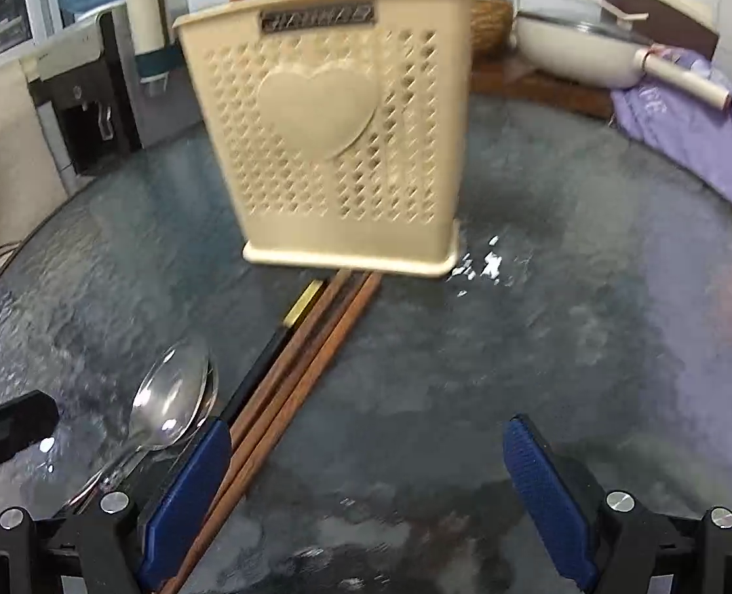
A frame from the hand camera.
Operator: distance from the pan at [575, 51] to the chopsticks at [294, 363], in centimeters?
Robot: 70
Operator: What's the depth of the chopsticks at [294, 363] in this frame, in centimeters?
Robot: 18
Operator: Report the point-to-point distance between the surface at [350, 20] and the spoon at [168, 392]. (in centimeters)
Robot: 18
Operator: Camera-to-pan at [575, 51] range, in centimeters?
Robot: 54
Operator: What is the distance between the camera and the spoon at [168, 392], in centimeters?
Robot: 16
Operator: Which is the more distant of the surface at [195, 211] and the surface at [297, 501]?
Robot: surface at [195, 211]
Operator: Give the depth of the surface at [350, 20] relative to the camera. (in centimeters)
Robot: 14
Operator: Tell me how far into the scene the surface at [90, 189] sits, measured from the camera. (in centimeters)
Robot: 39
